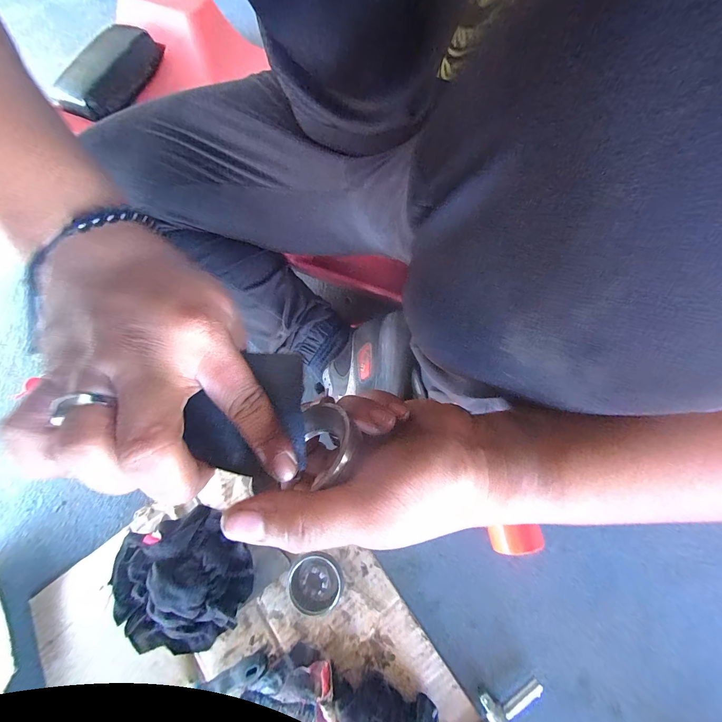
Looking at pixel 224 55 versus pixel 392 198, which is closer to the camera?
pixel 392 198

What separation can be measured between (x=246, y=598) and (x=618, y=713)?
494mm

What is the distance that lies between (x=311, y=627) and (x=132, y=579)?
0.260 metres

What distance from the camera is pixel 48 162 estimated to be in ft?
0.528

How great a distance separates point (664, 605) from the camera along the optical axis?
44.9cm

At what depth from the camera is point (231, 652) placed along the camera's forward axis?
0.446 metres

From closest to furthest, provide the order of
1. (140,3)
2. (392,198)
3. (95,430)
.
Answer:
(95,430)
(392,198)
(140,3)

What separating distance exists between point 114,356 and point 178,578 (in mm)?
447

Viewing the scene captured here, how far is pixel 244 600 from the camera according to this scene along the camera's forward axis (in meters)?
0.453

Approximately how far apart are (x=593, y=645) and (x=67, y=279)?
2.188ft

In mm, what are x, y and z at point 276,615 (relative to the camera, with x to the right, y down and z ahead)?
(-116, 350, 454)

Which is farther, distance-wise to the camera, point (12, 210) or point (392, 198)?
point (392, 198)

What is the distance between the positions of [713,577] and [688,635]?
8.5 centimetres

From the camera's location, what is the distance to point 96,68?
0.604 m

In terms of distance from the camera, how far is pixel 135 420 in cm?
12.7

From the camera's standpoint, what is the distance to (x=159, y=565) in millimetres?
453

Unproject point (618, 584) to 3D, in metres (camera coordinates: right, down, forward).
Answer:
(0.359, 0.312, 0.460)

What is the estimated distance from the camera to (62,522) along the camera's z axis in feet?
1.670

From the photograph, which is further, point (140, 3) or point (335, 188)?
point (140, 3)

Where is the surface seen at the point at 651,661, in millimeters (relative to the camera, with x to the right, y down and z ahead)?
(379, 391, 431)

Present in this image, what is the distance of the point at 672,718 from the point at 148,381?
70.4 cm

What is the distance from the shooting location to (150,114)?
386 millimetres

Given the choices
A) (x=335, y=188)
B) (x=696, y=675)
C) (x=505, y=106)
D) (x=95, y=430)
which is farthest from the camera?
(x=696, y=675)
